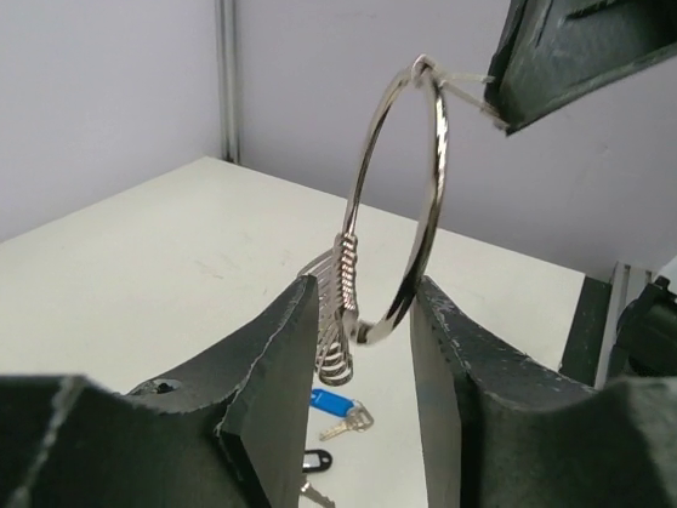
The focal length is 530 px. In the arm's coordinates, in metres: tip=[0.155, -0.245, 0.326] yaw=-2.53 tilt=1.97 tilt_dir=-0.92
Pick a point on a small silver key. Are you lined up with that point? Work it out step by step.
Small silver key: pixel (356, 422)
Where the gripper would land if lowered straight down: below the picture
Offset right in the picture ≈ 0.014 m
Offset up in the picture ≈ 0.221 m
Picture right, in the arm's axes = (cos(yaw), sin(yaw)) = (cos(-2.53), sin(-2.53)) = (-0.819, -0.574)
Picture up, in the arm's axes = (-sin(yaw), cos(yaw)) = (0.574, -0.819)
Move = offset right × picture right + offset up × picture up = 0.014 × (-0.819, -0.574) + 0.221 × (0.574, -0.819) = (0.115, -0.189) m
Target = tip + move = (0.155, -0.245) + (0.115, -0.189) = (0.270, -0.434) m
Distance to move = √(0.115² + (-0.189)²) = 0.221 m
Lined up (within 0.02 m)? 0.221 ≥ 0.02, so no
